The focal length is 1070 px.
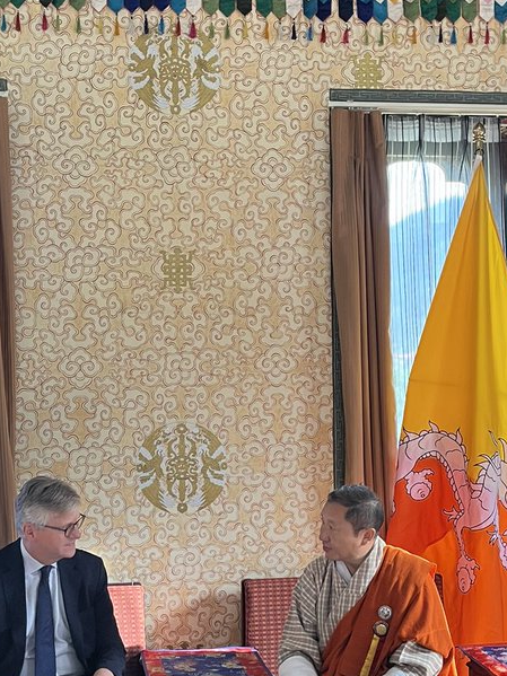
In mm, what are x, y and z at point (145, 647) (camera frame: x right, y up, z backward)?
(-405, -1156, -3933)

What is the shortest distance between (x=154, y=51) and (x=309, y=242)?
92cm

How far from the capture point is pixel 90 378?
3962mm

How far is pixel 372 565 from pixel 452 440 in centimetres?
87

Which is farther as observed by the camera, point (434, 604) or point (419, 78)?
point (419, 78)

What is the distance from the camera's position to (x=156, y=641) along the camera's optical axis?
13.0 feet

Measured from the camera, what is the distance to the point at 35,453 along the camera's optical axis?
155 inches

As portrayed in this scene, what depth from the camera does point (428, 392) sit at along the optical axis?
13.2ft

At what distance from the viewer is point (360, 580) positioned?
10.7ft

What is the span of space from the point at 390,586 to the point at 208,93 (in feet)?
6.46

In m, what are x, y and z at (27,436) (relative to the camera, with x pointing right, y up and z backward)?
(-0.84, -0.36, -3.92)

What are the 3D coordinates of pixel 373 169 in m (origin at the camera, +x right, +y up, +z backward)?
(0.45, 0.64, -4.10)

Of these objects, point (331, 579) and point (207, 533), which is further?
point (207, 533)

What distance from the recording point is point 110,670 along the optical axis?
10.2ft

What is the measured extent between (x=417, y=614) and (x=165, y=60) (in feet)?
7.29

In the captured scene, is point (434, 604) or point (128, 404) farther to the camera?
point (128, 404)

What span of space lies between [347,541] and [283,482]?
2.86ft

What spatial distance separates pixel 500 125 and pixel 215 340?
146cm

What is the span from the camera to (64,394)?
3.95m

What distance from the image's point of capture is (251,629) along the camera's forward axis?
3910 mm

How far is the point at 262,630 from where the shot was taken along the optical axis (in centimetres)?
391
